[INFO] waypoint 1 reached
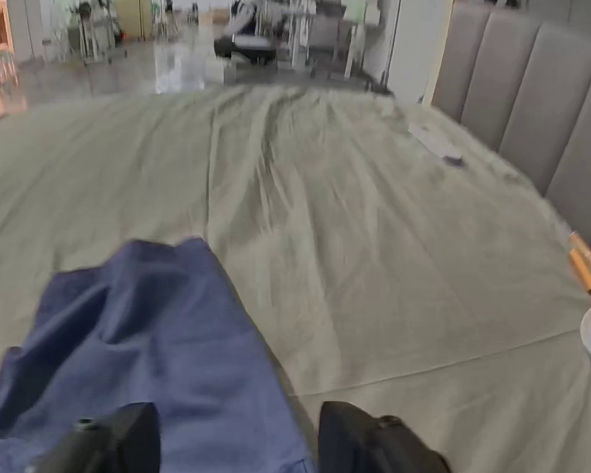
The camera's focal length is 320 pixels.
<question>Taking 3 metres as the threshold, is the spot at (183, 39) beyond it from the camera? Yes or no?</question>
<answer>yes</answer>
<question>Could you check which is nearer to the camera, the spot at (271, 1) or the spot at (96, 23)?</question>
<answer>spot at (271, 1)</answer>
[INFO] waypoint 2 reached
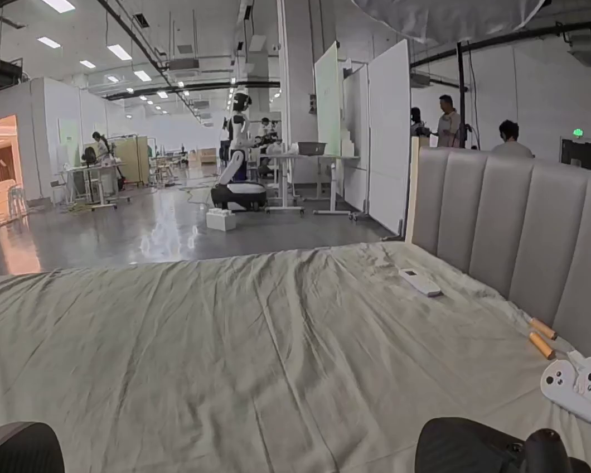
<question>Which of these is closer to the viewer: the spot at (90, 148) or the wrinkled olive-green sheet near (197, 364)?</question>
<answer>wrinkled olive-green sheet near (197, 364)</answer>
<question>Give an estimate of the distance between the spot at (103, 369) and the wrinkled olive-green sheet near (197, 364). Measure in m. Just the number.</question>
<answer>0.17</answer>
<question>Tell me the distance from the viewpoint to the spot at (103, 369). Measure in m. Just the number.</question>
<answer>0.43</answer>
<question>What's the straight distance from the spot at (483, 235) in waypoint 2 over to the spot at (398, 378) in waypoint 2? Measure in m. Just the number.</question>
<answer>0.53</answer>
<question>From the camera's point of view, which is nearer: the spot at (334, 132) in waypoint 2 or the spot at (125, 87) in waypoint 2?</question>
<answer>spot at (334, 132) in waypoint 2</answer>
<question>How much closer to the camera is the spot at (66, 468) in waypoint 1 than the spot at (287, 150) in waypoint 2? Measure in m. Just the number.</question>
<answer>4.13</answer>
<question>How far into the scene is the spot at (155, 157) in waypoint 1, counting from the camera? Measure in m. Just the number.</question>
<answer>0.41</answer>
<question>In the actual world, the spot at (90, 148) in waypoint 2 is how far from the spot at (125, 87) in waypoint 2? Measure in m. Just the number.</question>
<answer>2.37</answer>
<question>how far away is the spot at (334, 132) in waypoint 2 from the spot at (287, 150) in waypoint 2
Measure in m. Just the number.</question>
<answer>0.69</answer>
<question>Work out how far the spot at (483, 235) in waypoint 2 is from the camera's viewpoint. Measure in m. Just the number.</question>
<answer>0.79</answer>
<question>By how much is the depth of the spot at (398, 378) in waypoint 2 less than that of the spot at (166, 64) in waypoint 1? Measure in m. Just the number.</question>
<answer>3.11</answer>
